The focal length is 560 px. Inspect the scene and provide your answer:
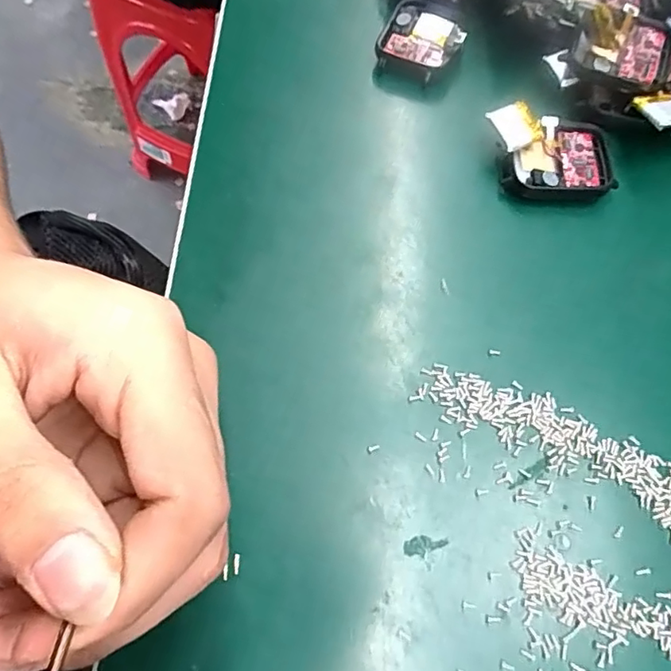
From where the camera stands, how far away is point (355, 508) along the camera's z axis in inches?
7.58

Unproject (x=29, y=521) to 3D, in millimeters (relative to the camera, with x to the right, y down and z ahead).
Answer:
(-57, 35, 108)

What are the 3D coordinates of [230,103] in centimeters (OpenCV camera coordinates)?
(-4.9, -10.8, 26.3)

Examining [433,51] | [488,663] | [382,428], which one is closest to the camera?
[488,663]

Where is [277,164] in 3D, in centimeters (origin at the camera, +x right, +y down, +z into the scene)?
(-2.6, -7.6, 25.0)

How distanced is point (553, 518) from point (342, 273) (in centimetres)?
12.1

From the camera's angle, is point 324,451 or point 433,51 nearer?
point 324,451

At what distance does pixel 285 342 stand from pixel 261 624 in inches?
3.80

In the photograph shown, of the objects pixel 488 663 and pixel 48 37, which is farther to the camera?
pixel 48 37

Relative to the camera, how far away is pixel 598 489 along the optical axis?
192mm

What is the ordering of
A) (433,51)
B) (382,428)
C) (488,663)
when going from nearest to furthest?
(488,663) < (382,428) < (433,51)

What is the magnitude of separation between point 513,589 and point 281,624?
0.249ft

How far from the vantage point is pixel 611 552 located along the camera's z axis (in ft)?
0.600

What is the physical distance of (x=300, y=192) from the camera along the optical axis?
0.805 ft

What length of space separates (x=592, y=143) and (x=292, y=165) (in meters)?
0.132

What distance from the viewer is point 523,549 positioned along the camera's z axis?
0.604 ft

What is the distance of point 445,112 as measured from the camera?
26.2 centimetres

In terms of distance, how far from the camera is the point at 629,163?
0.798ft

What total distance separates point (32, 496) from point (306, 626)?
0.106m

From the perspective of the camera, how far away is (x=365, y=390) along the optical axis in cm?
20.8

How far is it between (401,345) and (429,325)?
15 mm

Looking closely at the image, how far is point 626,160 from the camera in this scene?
243 mm

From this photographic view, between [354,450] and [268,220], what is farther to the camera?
[268,220]
